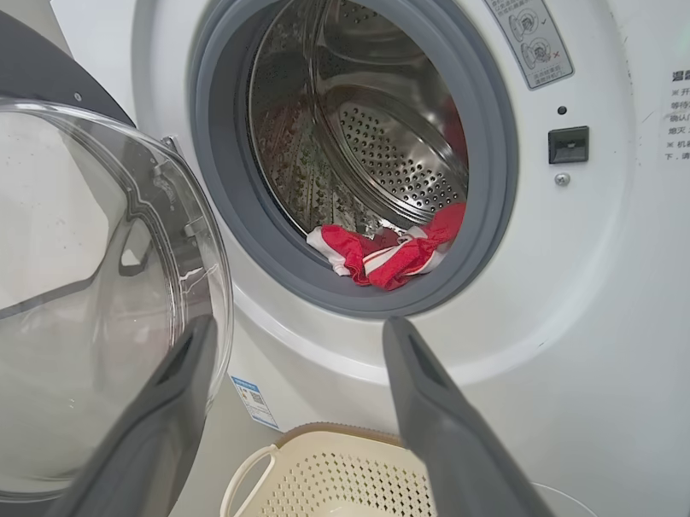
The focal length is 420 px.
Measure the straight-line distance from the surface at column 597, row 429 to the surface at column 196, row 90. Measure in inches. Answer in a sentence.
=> The distance from the surface at column 597, row 429 to the surface at column 196, row 90 is 17.2 inches.
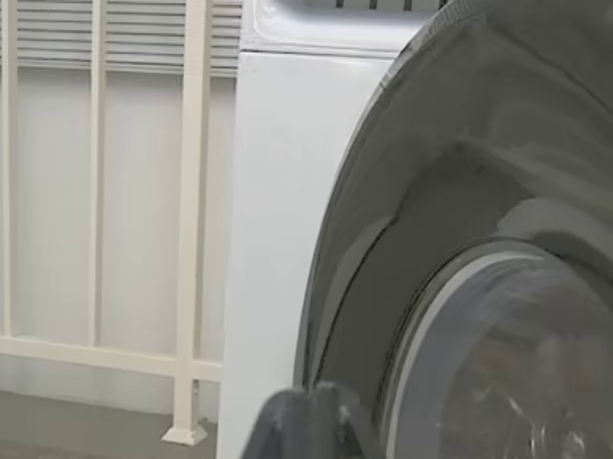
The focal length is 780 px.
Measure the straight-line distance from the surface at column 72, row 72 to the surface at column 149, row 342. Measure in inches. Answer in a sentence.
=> The distance from the surface at column 72, row 72 to the surface at column 149, row 342 is 16.8 inches.
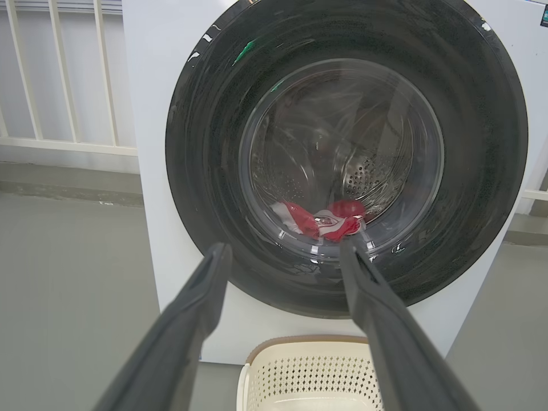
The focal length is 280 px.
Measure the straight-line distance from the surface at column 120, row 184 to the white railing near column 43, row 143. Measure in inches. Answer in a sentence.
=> The distance from the surface at column 120, row 184 to the white railing near column 43, row 143 is 11.6 inches.
